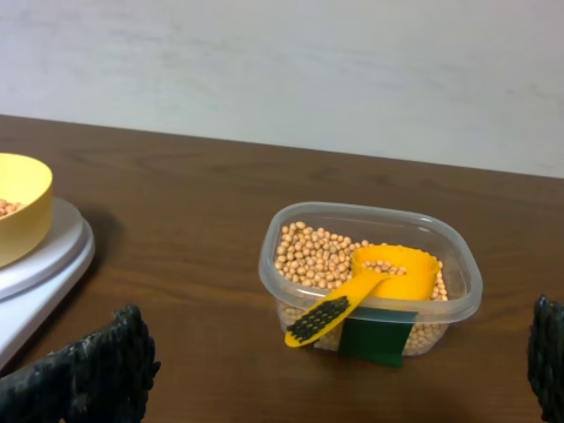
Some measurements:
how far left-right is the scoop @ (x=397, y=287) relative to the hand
0.04m to the right
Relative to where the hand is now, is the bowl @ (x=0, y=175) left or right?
left
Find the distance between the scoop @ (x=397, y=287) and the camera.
0.26m
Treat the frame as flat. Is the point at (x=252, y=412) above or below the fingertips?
below
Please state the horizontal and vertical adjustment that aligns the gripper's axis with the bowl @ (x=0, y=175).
0.27m to the left, then 0.03m down
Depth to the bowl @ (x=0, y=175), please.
0.31m
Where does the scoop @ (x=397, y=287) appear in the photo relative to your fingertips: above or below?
above
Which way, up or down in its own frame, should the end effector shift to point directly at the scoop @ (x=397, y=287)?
down
